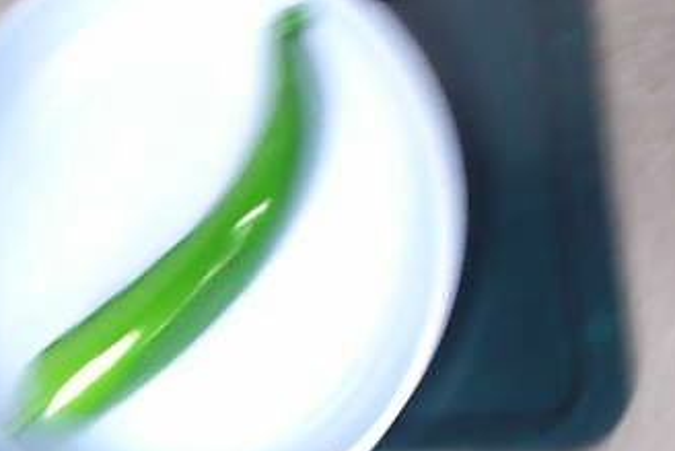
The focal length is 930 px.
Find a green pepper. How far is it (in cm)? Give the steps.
Location: (157, 316)
Opposite edges: (64, 429), (307, 88)
Size in the image = √((307 − 64)² + (429 − 88)²) = 419 px
True size ≈ 13.9 cm
Depth = focal length × true size / size in the image = 930 × 13.9 / 419 = 30.9 cm
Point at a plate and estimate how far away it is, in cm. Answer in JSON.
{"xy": [97, 118], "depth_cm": 33.8}
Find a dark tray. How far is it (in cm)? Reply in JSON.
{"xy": [527, 375], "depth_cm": 27.7}
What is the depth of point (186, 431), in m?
0.321
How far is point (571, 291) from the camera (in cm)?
27.3
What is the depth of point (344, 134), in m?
0.297
